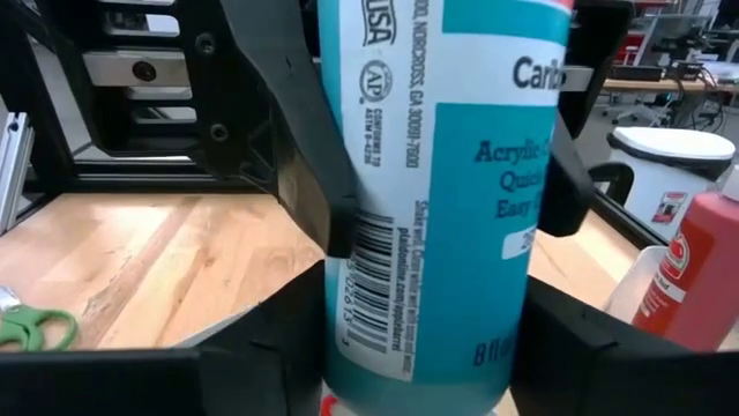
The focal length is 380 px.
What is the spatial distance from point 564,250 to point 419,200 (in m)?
0.421

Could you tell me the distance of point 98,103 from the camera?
4.66 inches

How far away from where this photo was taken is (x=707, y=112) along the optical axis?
3179 mm

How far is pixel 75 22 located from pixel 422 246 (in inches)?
4.74

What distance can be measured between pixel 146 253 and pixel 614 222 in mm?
551

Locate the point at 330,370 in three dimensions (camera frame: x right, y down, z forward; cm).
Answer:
(-0.9, 3.4, 8.0)

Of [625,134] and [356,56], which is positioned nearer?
[356,56]

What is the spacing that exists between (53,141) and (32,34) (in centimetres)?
12.4

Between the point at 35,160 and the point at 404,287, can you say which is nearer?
the point at 404,287

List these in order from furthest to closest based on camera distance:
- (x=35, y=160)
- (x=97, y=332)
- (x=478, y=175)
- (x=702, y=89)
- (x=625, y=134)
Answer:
(x=702, y=89)
(x=625, y=134)
(x=35, y=160)
(x=97, y=332)
(x=478, y=175)

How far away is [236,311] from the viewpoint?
1.066 feet

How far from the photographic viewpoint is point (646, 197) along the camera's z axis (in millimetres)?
1577

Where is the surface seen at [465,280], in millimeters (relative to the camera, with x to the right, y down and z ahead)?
(16, 12, 64)

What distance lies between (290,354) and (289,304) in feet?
0.044

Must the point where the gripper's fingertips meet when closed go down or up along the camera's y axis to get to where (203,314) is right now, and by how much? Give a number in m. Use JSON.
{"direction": "down", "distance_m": 0.071}

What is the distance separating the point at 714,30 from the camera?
2.932 meters

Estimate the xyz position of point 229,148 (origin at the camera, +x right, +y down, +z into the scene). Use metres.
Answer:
(-0.045, -0.020, 0.117)

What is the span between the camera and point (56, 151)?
1.541 feet

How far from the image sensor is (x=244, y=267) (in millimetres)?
377

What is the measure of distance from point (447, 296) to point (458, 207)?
0.016 m

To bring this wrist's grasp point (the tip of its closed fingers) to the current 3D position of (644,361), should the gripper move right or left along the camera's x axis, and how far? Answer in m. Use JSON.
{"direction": "right", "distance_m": 0.026}

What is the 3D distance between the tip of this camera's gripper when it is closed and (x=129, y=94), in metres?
0.111

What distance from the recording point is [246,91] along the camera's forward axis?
10.8 centimetres

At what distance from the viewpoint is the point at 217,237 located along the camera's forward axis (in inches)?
16.53

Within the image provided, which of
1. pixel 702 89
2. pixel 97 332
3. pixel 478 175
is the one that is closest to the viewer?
pixel 478 175

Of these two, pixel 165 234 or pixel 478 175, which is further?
pixel 165 234

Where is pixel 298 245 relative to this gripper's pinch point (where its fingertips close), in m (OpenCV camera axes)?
(-0.092, 0.020, 0.303)
